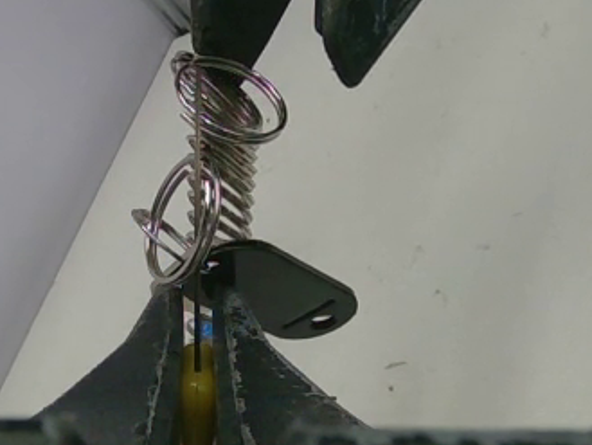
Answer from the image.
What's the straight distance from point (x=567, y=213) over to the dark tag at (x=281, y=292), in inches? It's about 13.9 inches.
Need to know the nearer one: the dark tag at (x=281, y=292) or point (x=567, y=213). The dark tag at (x=281, y=292) is in front.
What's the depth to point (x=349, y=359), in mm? It's roughly 493 millimeters from the lens.
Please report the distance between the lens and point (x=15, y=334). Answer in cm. The camera is 76.9 centimeters from point (x=15, y=334).
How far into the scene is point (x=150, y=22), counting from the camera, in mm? Looks like 992 millimeters.
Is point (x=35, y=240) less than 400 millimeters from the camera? no
